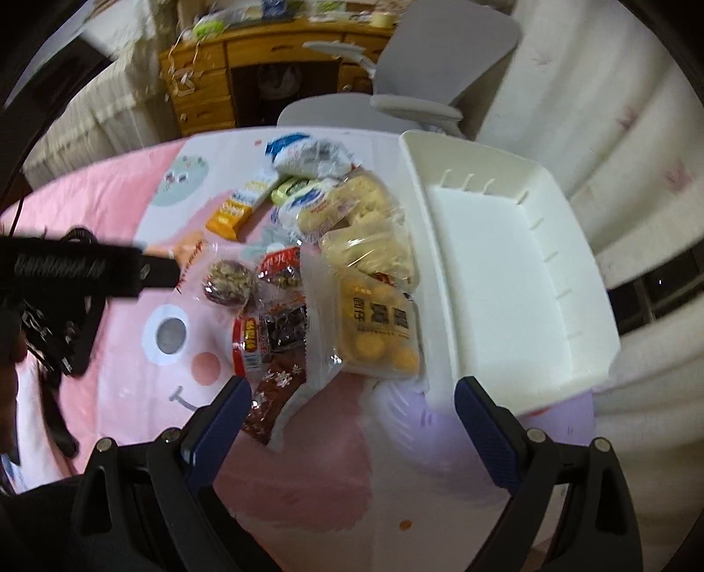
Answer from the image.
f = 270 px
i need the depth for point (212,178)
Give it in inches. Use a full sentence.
The camera's distance to point (212,178) comes out to 12.7 in.
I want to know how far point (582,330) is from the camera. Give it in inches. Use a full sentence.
Point (582,330) has a depth from the camera of 10.0 in.
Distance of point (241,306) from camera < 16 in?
Yep.
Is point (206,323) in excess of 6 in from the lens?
Yep.
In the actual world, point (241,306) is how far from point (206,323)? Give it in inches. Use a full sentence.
The vector from point (241,306) to point (206,323) has a length of 1.9 in.
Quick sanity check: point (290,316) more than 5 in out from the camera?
Yep.
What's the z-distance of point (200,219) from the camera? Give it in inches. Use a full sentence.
By my estimate, point (200,219) is 11.6 in from the camera.
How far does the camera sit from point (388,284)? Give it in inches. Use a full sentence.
The camera sees point (388,284) at a depth of 9.3 in.
